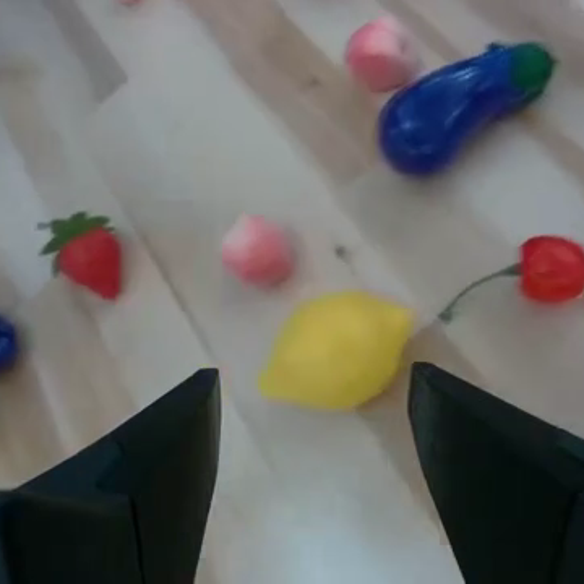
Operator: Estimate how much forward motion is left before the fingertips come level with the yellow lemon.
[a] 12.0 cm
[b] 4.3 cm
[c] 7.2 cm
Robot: [c]
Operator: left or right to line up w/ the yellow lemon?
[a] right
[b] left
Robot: [a]
